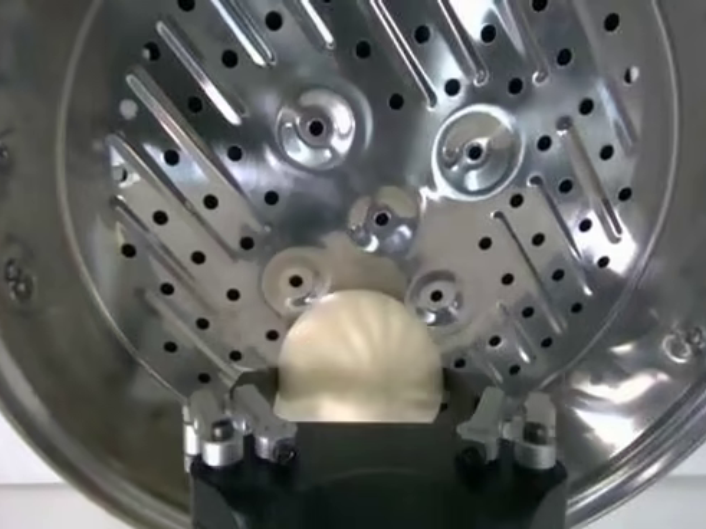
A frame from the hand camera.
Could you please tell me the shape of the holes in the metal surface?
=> The holes in the metal surface are round.
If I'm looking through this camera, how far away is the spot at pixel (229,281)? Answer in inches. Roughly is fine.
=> 9 inches
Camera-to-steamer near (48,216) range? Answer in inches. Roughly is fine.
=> 7 inches
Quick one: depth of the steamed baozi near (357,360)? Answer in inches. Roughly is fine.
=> 9 inches
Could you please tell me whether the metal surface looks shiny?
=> Yes, the metal surface looks shiny and reflects light.
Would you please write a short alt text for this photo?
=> A gripper reaches into a shiny metal pan with a perforated base, with a pale, pleated, bun-like item in front of it.
